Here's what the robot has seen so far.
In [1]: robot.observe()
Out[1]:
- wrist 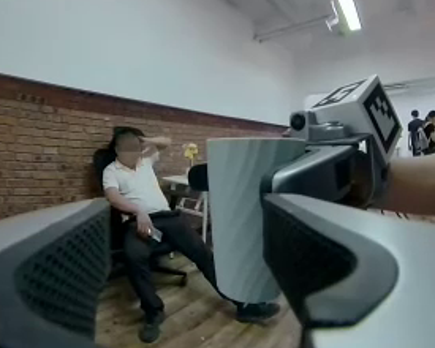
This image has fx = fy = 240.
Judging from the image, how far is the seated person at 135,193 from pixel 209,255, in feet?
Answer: Measured in 3D, the distance from the seated person at 135,193 to pixel 209,255 is 2.0 ft.
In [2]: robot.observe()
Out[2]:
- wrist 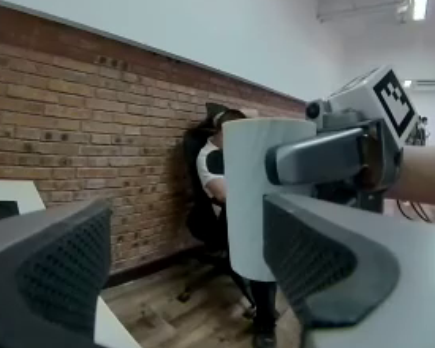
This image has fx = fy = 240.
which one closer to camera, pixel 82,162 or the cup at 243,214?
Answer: Depth-wise, of pixel 82,162 and the cup at 243,214, the nearer is the cup at 243,214.
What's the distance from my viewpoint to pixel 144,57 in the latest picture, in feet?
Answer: Relative to the camera, pixel 144,57 in the latest picture sits at a depth of 3.7 ft.
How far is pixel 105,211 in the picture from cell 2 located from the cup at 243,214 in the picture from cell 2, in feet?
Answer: The segment joining pixel 105,211 in the picture from cell 2 and the cup at 243,214 in the picture from cell 2 has a length of 0.3 ft.
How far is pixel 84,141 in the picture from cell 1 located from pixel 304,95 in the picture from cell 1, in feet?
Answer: In the real scene, pixel 84,141 in the picture from cell 1 and pixel 304,95 in the picture from cell 1 are separated by 13.5 ft, point to point.
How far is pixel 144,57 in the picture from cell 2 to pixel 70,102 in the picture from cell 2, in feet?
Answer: Going straight from pixel 144,57 in the picture from cell 2 to pixel 70,102 in the picture from cell 2 covers 1.5 ft.
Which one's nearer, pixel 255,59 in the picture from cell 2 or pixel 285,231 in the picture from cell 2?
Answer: Of pixel 255,59 in the picture from cell 2 and pixel 285,231 in the picture from cell 2, the one in front from the camera's view is pixel 285,231 in the picture from cell 2.
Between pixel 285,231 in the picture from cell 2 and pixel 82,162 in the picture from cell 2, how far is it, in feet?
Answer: distance from pixel 82,162 in the picture from cell 2 to pixel 285,231 in the picture from cell 2 is roughly 3.8 ft
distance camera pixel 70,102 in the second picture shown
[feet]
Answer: The distance from the camera to pixel 70,102 in the second picture shown is 3.0 ft.
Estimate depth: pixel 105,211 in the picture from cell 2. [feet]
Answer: Looking through the camera, pixel 105,211 in the picture from cell 2 is about 0.3 ft away.
